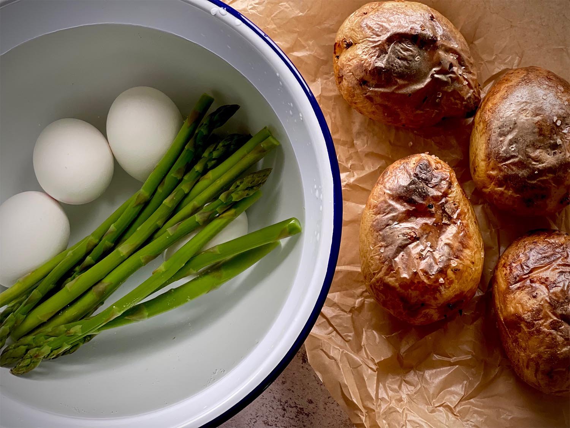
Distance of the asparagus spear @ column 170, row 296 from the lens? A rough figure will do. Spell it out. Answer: forty-one centimetres
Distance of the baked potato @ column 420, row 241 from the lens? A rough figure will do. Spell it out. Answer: thirty-nine centimetres
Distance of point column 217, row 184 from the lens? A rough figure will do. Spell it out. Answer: forty-one centimetres
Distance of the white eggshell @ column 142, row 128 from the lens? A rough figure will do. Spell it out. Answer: forty-one centimetres
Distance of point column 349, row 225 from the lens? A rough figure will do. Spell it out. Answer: forty-three centimetres
